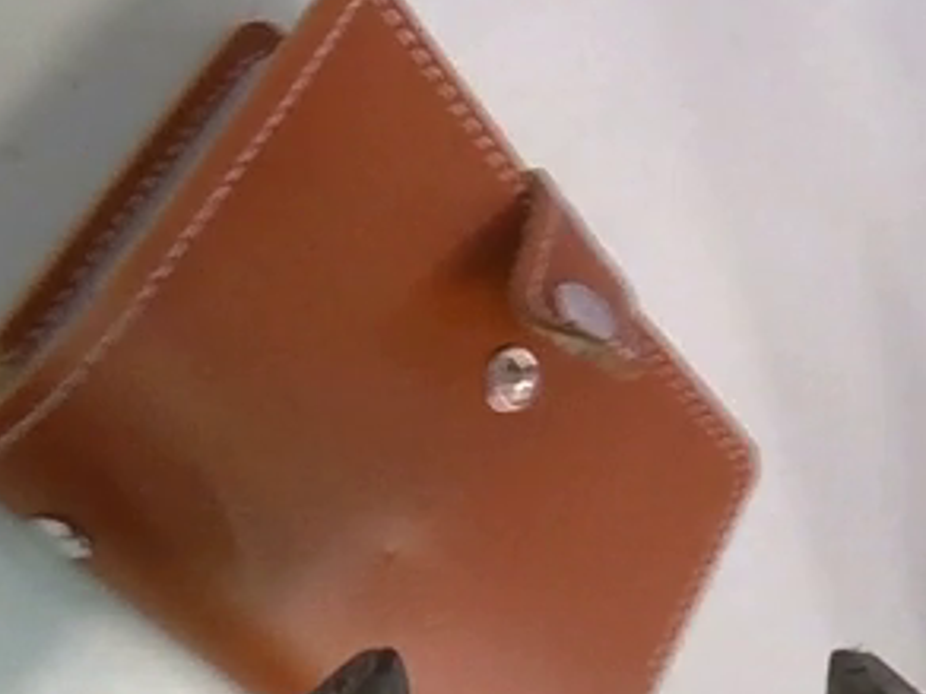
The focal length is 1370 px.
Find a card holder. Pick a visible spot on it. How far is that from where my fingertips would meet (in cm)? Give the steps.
Where the fingertips would meet: at (614, 681), depth ≈ 14.9 cm
Card holder: at (328, 394), depth ≈ 16.4 cm
Forward = object depth − fingertip depth = 16.4 − 14.9 = 1.5 cm
Right of the fingertips ≈ -3.5 cm
Down from the fingertips ≈ -3.3 cm
Total distance = √(forward² + right² + down²) = √(1.5² + (-3.5)² + (-3.3)²) = 5.0 cm
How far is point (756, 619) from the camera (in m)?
0.280
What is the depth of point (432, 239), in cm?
17.6
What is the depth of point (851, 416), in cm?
31.1
